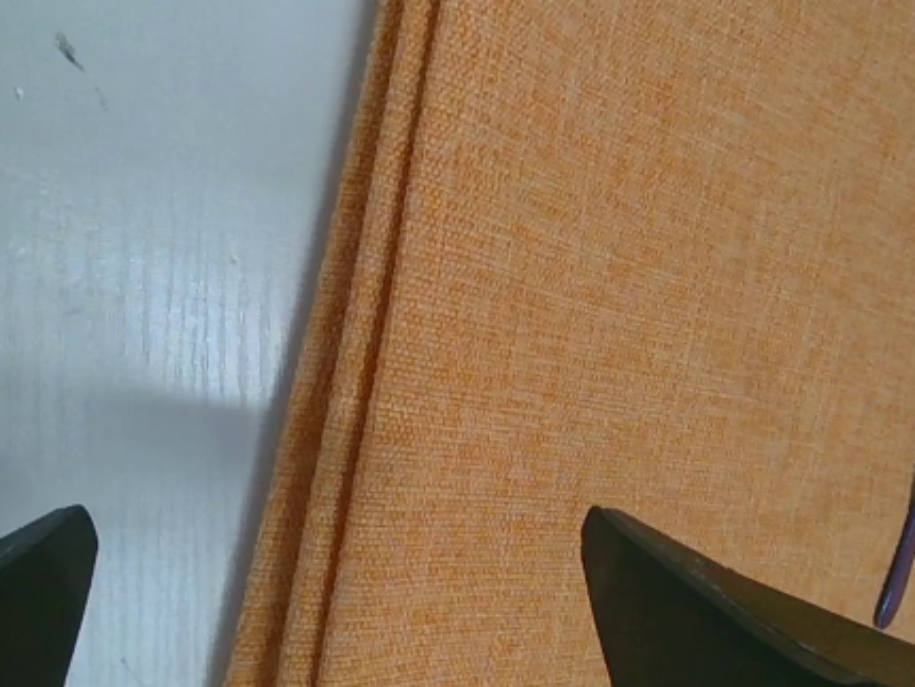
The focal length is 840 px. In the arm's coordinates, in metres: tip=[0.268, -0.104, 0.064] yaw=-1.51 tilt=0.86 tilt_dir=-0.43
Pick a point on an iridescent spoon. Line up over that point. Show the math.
Iridescent spoon: pixel (888, 607)
Where the gripper would land: (229, 473)
Gap right in the picture ≈ 0.270 m
Gap up in the picture ≈ -0.079 m
Picture right, in the arm's axes = (cos(yaw), sin(yaw)) = (cos(-1.51), sin(-1.51)) = (0.061, -0.998)
Picture up, in the arm's axes = (-sin(yaw), cos(yaw)) = (0.998, 0.061)
Move = gap right × picture right + gap up × picture up = 0.270 × (0.061, -0.998) + (-0.079) × (0.998, 0.061) = (-0.062, -0.274) m
Goal = tip + move = (0.268, -0.104) + (-0.062, -0.274) = (0.206, -0.378) m
Length of the move = √((-0.062)² + (-0.274)²) = 0.281 m
Lined up before the move (within 0.02 m)? 0.281 ≥ 0.02, so no
